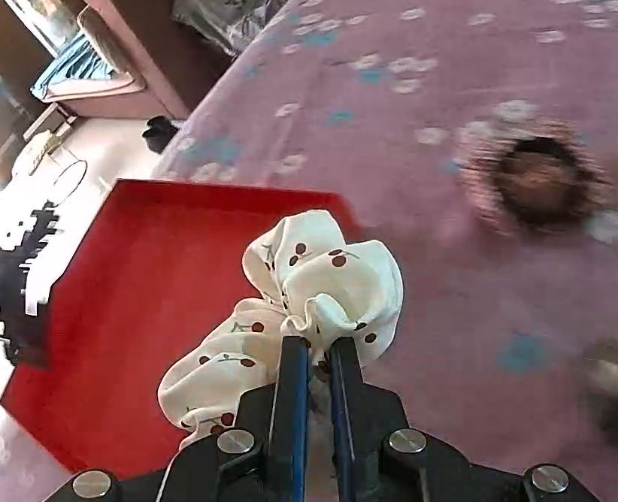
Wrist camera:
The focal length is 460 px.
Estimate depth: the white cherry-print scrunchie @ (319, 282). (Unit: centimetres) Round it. About 13 centimetres from the camera.
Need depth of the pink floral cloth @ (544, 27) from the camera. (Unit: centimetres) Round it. That's 34 centimetres.
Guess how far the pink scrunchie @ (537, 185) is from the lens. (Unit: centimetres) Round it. I'd say 23 centimetres.
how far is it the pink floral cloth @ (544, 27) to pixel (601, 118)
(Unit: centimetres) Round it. It comes to 13 centimetres.
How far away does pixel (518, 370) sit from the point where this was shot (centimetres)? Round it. It's about 22 centimetres away.
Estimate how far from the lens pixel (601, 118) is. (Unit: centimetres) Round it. The camera is 27 centimetres from pixel (601, 118).
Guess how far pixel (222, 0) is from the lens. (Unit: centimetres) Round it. About 149 centimetres from the camera.
